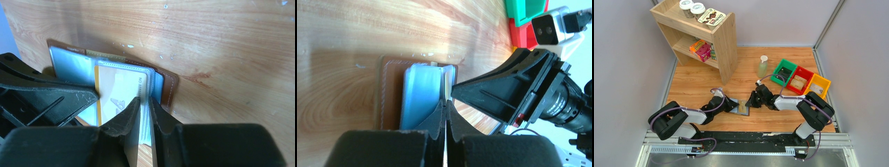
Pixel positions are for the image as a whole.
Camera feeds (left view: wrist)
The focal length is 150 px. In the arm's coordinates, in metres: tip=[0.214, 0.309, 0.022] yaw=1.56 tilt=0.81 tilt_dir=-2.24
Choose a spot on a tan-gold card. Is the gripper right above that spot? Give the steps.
Tan-gold card: pixel (116, 92)
Spot straight below the gripper: (148, 95)
Offset right in the picture ≈ -0.023 m
Offset up in the picture ≈ 0.006 m
Picture right, in the arm's axes = (cos(yaw), sin(yaw)) = (cos(1.56), sin(1.56)) = (0.011, 1.000)
Picture up, in the arm's axes = (-sin(yaw), cos(yaw)) = (-1.000, 0.011)
Move = offset right * picture right + offset up * picture up = -0.023 * (0.011, 1.000) + 0.006 * (-1.000, 0.011) = (-0.006, -0.023) m
New position = tip + move = (0.214, 0.309) + (-0.006, -0.023) = (0.208, 0.286) m
Distance to move = sqrt((-0.006)^2 + (-0.023)^2) = 0.024 m
Lined up (within 0.02 m)? 0.024 >= 0.02, so no
